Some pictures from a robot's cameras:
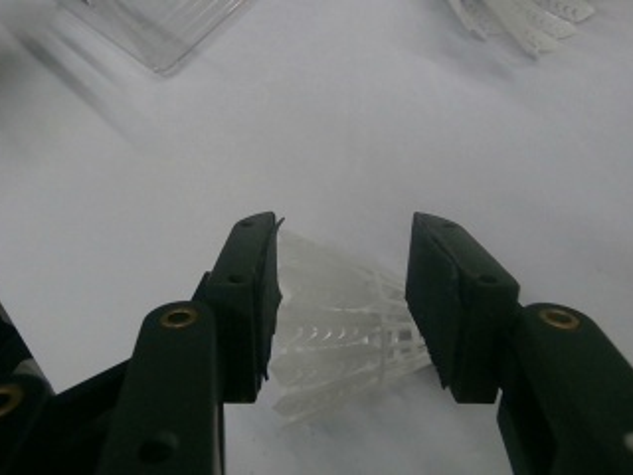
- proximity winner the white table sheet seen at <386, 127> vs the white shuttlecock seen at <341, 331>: white shuttlecock
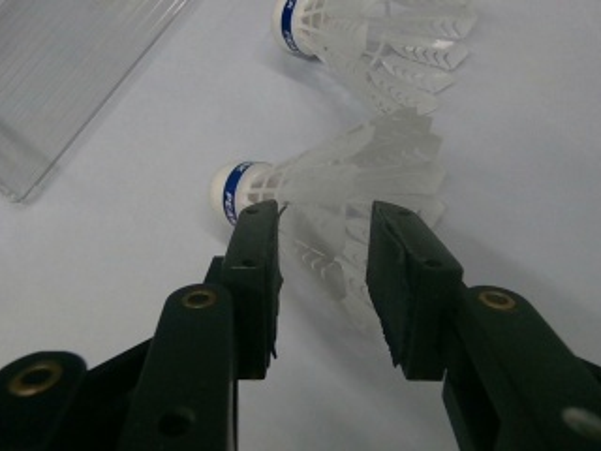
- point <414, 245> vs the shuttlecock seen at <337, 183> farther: shuttlecock seen at <337, 183>
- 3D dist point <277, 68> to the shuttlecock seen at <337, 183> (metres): 0.09
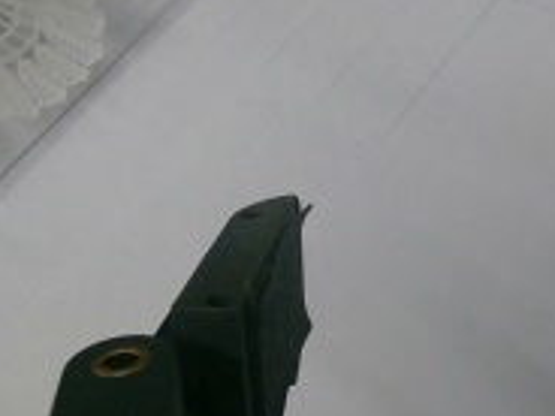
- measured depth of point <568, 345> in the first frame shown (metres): 0.06
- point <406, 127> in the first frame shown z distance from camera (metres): 0.20
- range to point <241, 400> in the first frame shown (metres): 0.08
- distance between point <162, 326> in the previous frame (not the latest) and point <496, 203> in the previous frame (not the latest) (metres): 0.12
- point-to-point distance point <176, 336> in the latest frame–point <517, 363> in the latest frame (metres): 0.12
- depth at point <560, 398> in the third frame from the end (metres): 0.06
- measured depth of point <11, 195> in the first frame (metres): 0.24
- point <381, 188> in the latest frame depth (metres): 0.21
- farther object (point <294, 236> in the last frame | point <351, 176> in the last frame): point <351, 176> in the last frame
